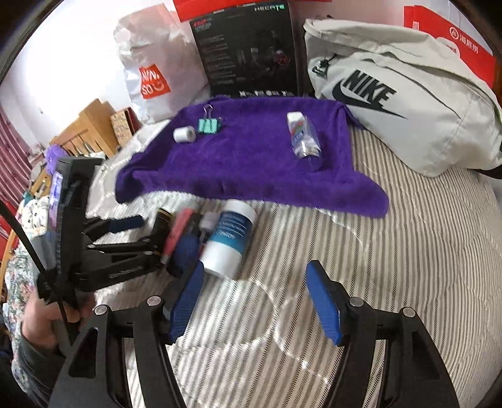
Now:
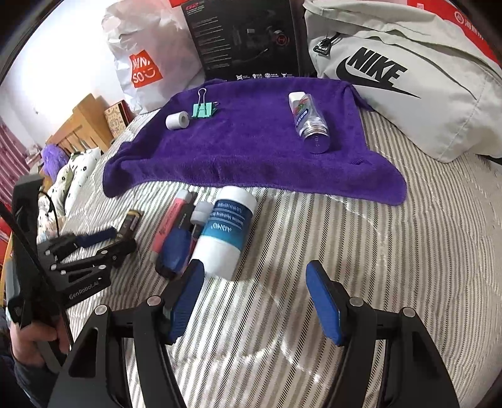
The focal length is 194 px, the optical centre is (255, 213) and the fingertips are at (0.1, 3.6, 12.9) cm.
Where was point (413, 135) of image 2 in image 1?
[400, 152]
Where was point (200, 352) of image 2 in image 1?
[203, 341]
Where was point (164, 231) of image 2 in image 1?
[175, 236]
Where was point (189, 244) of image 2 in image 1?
[198, 248]
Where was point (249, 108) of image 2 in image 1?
[252, 126]
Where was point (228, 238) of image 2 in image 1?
[231, 244]
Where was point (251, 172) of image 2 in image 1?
[253, 188]
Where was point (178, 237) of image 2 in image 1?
[187, 242]
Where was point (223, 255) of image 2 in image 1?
[227, 258]
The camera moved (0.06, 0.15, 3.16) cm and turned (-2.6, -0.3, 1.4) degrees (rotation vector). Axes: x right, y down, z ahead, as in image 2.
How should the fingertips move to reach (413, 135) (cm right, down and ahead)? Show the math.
In image 1: (400, 152)
Lens distortion: too large to triangulate
Depth by eye: about 18.1 cm
Right of the camera: about 21.5 cm
Down from the camera: about -10.7 cm
Offset = (right, down, depth) - fingertips = (21.5, -10.7, 18.1) - (0.1, 3.6, 12.9) = (21.4, -14.3, 5.2) cm
Would the fingertips close on that exact spot? no
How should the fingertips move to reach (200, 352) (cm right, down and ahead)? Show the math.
In image 1: (203, 341)
Lens distortion: too large to triangulate
Depth by eye: about 12.5 cm
Right of the camera: about -4.6 cm
Down from the camera: about 11.5 cm
Offset = (right, down, depth) - fingertips = (-4.6, 11.5, 12.5) - (0.1, 3.6, 12.9) = (-4.7, 7.9, -0.4) cm
Would the fingertips close on that exact spot? no
